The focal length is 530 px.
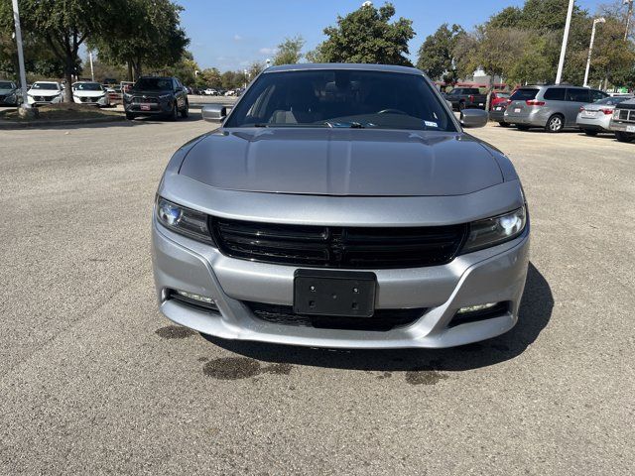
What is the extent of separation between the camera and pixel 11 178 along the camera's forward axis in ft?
25.6

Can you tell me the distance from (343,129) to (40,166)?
7.48m

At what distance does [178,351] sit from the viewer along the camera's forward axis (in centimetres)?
294

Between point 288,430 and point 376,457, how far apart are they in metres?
0.40

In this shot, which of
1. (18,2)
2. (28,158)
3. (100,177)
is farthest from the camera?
(18,2)

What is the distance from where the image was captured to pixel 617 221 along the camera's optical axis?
20.5ft

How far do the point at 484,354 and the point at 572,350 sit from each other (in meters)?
0.54

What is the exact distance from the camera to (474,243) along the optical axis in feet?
8.10

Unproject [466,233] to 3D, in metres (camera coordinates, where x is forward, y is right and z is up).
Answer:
(2.45, 0.69, 0.02)

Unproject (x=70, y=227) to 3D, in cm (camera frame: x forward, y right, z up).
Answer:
(532, -248, 10)

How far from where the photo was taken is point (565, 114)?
768 inches

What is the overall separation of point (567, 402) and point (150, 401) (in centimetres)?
198

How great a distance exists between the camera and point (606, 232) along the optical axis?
5.76 m

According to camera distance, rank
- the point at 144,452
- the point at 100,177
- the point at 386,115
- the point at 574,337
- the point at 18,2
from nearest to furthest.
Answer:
the point at 144,452 < the point at 574,337 < the point at 386,115 < the point at 100,177 < the point at 18,2

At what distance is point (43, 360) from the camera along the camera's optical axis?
281cm

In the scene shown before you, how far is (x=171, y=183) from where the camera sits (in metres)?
2.70

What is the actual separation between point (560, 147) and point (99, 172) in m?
11.6

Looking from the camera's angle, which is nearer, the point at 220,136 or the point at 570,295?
the point at 220,136

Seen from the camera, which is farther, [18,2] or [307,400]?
[18,2]

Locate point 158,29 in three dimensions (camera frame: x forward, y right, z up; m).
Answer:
(30.22, -9.08, 11.91)

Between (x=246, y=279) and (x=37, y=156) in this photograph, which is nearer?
(x=246, y=279)

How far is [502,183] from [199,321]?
1657 millimetres

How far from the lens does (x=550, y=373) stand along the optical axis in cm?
279
